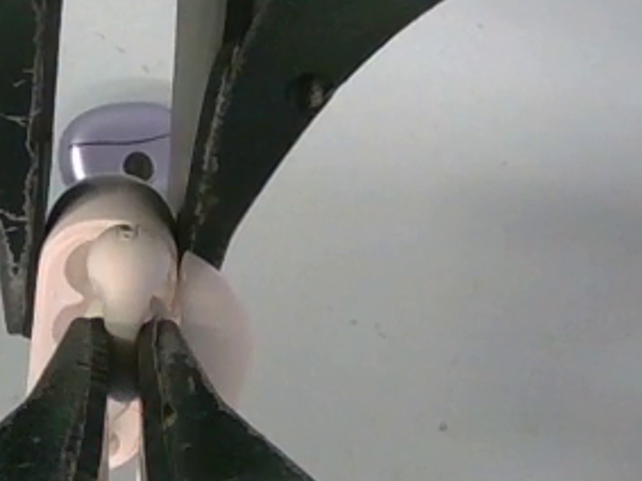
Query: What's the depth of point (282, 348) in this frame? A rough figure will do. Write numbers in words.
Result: forty-eight centimetres
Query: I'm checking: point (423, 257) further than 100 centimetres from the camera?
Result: no
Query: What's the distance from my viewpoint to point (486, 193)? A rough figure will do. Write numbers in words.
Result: fifty-four centimetres
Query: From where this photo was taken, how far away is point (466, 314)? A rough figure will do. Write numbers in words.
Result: fifty-three centimetres
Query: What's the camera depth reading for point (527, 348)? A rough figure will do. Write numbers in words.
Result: fifty-four centimetres
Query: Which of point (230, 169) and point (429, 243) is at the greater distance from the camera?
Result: point (429, 243)
